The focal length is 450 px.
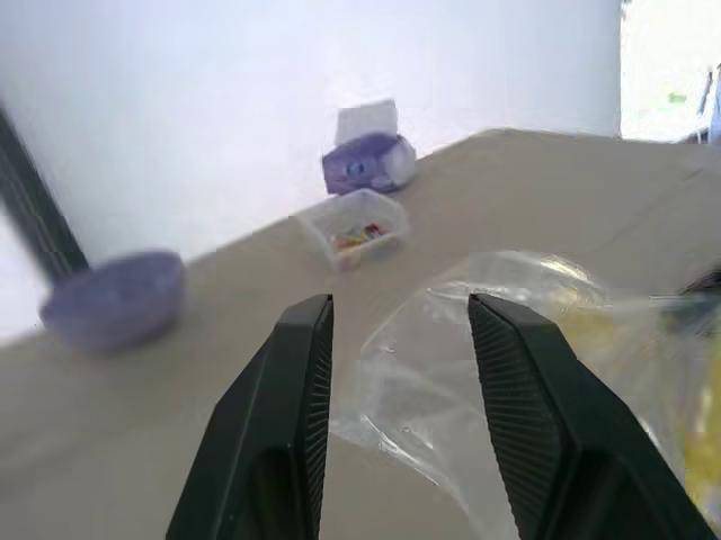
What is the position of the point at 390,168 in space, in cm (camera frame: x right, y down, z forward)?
(4.4, -16.1, 68.9)

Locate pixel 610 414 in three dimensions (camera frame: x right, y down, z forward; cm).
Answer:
(3.5, 2.0, 6.3)

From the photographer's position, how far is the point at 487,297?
101mm

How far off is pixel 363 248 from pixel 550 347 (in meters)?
0.42

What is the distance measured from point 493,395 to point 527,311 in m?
0.02

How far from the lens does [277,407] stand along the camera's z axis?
6.4 centimetres

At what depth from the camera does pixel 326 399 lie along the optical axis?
7.9 cm

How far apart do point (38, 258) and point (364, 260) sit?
576 millimetres

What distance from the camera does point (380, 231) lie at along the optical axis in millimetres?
531

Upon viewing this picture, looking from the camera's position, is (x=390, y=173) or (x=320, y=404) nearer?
(x=320, y=404)

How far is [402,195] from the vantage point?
2.100ft

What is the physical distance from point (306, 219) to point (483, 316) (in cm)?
50.8

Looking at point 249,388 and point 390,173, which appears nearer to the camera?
point 249,388

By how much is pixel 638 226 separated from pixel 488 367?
0.41m

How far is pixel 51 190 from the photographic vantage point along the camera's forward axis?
2.370ft

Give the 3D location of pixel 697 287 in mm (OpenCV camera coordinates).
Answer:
(239, 10, 319)

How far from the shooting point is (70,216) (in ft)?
2.45

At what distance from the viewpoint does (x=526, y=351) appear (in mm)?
74

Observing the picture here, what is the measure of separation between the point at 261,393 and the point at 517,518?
0.160 feet

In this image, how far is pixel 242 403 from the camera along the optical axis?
66 millimetres
